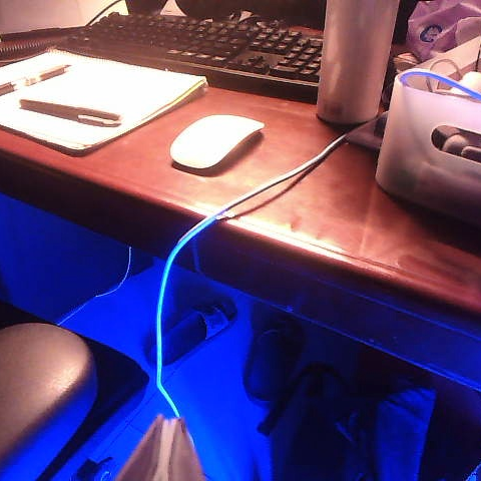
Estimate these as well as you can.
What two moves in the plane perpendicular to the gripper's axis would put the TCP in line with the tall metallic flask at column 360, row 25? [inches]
right: 5.6 inches, then up: 1.9 inches

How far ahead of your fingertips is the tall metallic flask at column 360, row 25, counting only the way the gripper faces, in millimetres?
406 millimetres

